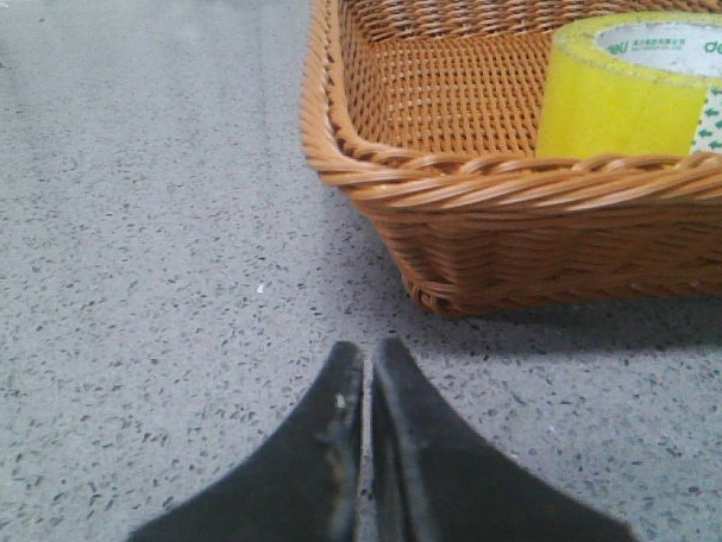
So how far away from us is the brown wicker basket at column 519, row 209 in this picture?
5.4 inches.

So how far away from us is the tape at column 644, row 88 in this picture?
7.5 inches.

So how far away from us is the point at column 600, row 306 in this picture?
7.9 inches.

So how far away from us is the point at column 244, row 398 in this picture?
6.9 inches.

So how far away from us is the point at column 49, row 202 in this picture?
10.5 inches.

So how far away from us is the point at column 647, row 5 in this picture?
14.9 inches.

